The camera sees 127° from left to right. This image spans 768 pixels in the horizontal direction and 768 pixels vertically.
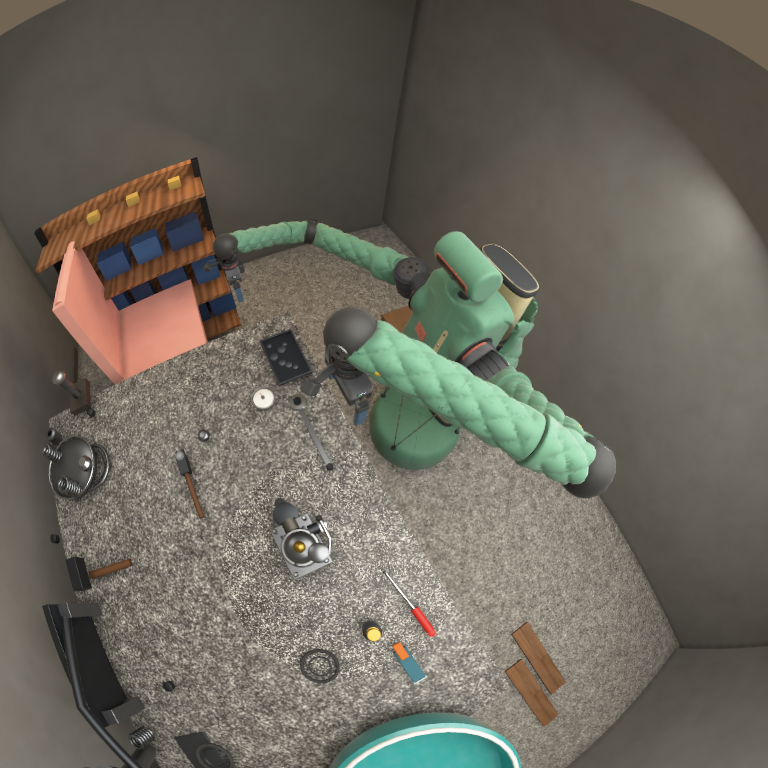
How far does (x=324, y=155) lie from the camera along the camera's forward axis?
7.154 ft

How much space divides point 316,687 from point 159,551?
666mm

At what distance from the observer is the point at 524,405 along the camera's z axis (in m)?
0.52

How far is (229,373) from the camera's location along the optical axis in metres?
1.25

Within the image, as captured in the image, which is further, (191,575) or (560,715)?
(560,715)

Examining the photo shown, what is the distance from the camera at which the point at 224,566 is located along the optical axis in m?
0.91

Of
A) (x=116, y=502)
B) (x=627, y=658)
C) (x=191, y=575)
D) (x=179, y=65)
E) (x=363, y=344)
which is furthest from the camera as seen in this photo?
(x=627, y=658)

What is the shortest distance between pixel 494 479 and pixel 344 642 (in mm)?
1396

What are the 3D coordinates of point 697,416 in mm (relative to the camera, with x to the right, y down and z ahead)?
(1517, 157, 1179)

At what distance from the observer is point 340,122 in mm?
1992

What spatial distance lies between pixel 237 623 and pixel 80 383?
1165 millimetres

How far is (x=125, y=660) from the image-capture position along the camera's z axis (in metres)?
0.65

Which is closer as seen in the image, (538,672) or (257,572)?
(257,572)

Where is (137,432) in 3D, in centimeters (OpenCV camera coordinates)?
(-93.8, 18.5, 107.4)

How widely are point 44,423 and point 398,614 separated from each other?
2149 millimetres

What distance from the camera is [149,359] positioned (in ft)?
4.55

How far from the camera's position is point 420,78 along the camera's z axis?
1.78 meters

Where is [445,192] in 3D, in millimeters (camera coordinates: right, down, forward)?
(444, -1383, 2205)

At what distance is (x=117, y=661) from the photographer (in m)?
0.64

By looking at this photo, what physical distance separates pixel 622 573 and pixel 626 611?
11.19 inches

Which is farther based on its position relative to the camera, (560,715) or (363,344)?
(560,715)

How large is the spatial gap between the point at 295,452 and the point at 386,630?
2.165 feet

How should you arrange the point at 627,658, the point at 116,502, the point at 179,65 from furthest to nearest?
the point at 627,658, the point at 179,65, the point at 116,502
